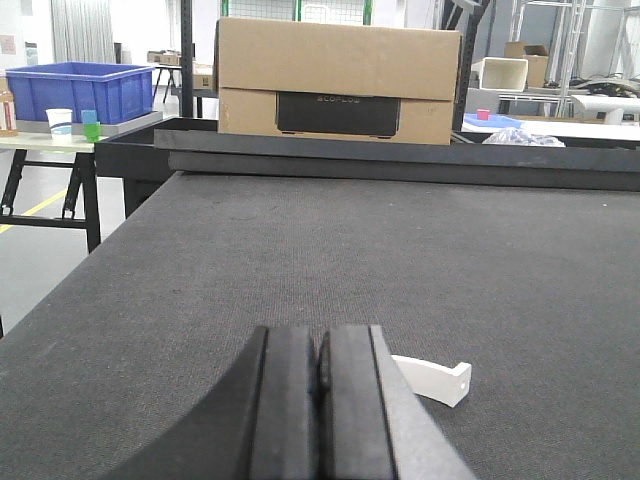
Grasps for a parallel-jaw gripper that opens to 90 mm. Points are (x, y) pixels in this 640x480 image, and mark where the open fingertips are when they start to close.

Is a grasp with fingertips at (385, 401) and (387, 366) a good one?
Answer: No

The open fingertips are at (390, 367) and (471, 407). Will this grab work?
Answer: Yes

